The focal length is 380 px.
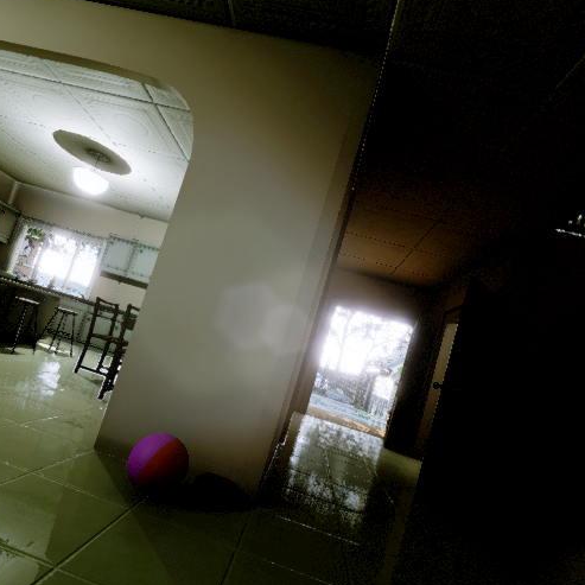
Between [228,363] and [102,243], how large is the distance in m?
6.60

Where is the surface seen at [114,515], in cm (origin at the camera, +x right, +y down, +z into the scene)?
(-75, 94, 148)

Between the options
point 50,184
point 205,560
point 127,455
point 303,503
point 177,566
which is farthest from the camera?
point 50,184

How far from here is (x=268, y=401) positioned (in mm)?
2133

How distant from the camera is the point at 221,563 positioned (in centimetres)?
138

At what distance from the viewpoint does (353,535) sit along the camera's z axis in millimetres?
2041

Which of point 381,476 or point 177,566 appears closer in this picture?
point 177,566

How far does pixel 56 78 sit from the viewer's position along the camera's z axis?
3.76 metres

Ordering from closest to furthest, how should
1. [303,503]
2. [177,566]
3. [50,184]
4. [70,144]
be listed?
[177,566] < [303,503] < [70,144] < [50,184]

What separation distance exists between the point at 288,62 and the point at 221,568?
9.17ft

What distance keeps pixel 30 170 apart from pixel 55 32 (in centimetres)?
521

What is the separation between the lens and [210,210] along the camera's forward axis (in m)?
2.38

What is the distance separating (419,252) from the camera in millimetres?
5430

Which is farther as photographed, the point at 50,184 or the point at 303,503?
the point at 50,184

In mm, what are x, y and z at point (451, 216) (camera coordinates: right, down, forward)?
(1680, -786, 4223)

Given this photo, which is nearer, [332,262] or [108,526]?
[108,526]

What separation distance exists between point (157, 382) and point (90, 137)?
13.1 feet

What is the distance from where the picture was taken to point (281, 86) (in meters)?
2.53

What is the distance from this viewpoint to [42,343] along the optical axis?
5682mm

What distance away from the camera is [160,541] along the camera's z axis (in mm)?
1396

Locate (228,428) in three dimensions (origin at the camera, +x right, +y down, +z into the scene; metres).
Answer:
(-0.37, 0.79, 2.11)

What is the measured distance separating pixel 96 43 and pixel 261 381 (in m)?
2.53

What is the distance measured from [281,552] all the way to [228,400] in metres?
0.82
